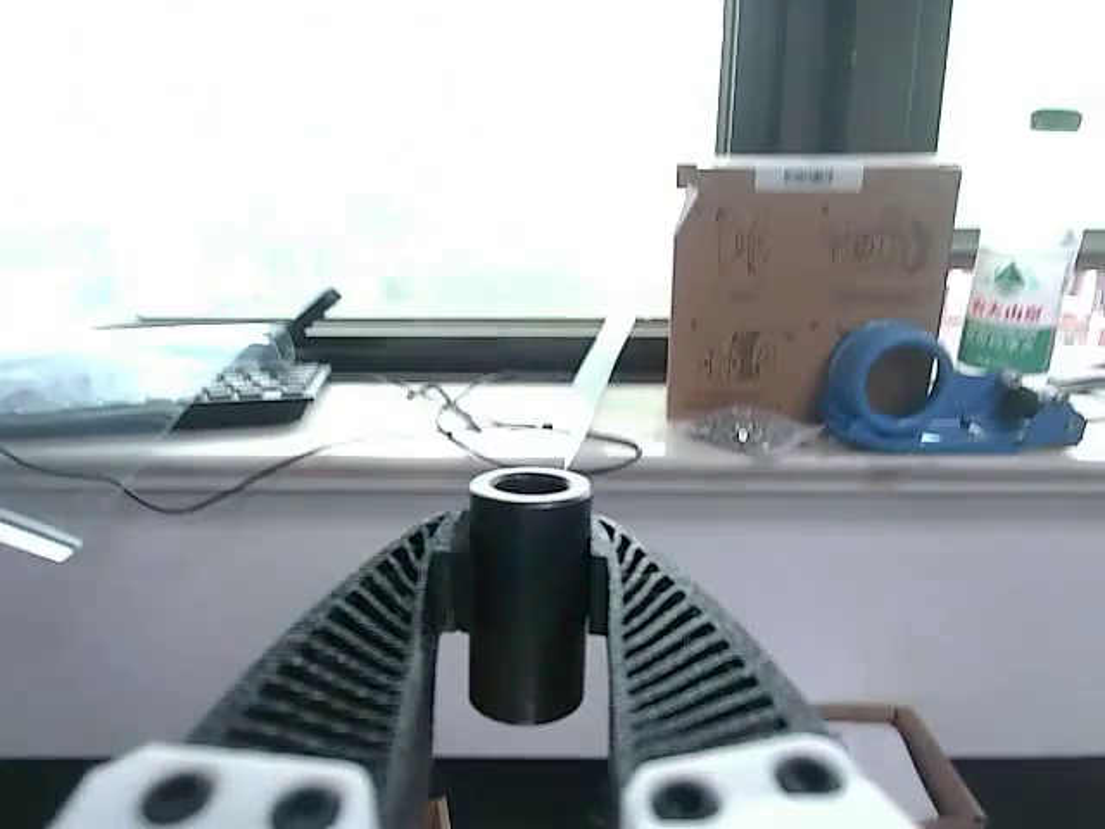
Pulling the carton at (812, 285) to centre it in the picture: is the leading edge its right or left side?
left
If the two vertical halves of the frame changed places, would the part of the carton at (812, 285) be found to the left of the centre line?
yes
